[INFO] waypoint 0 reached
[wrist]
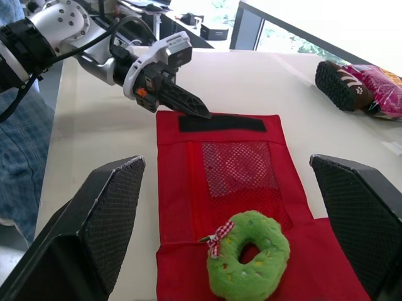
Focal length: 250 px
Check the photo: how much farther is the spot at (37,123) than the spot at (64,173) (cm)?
24.0
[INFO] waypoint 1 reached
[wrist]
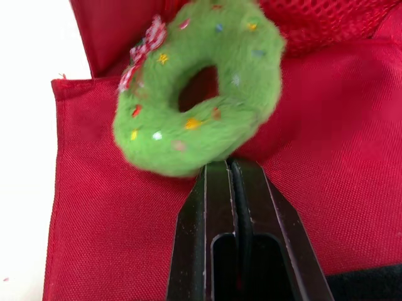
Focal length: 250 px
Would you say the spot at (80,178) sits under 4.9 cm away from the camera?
No
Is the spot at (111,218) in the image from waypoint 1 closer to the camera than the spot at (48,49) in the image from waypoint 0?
Yes
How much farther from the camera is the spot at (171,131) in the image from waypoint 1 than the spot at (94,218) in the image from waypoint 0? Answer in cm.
2.6
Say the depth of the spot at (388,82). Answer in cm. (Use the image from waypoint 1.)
11.3
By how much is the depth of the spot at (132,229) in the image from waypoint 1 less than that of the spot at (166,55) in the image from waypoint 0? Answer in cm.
25.1
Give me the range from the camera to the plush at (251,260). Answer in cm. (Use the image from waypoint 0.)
21.2
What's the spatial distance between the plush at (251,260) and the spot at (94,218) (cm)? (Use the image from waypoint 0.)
18.5
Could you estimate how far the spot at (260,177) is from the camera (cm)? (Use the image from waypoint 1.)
7.3
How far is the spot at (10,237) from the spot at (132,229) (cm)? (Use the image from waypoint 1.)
4.4
